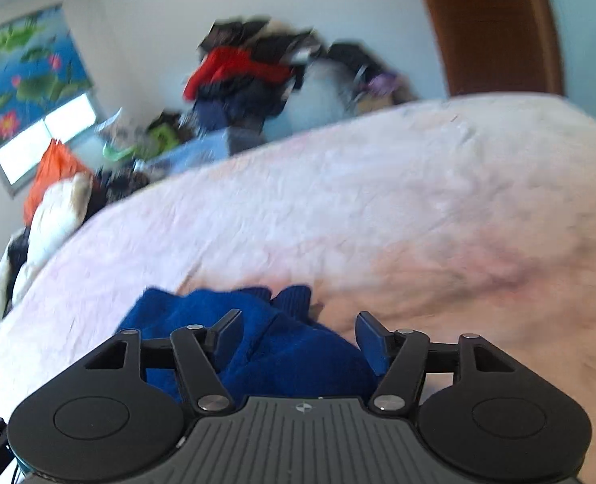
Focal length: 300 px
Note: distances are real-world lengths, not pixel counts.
Question: For the log: distance between point 205,121 and point 108,331? Tell me briefly.
Answer: Close to 1.562 metres.

Question: I'd like the distance from the camera to point 531,244. Answer in a sentence.
Answer: The camera is 0.167 metres from point 531,244.

Question: Taking depth into account, what's the distance between point 74,132 and point 531,244? Tell me briefly.
Answer: Estimated: 2.929 metres.

Question: Between point 357,306 and point 342,143, what's the distance? Tell me briefly.
Answer: Looks like 0.302 metres.

Question: Judging by depth only, is point 108,331 nearer to the viewer than point 205,121? (yes/no)
Answer: Yes.

Question: Of point 342,143 and point 74,132, which has the smaller depth? Answer in a sentence.
Answer: Point 342,143 is the nearer one.

Question: Report the depth value at point 392,239. Tell me briefly.
Answer: About 0.237 metres from the camera.

Question: What's the z-distance of point 357,306 from the camera? Tell me briefly.
Answer: About 0.200 metres.

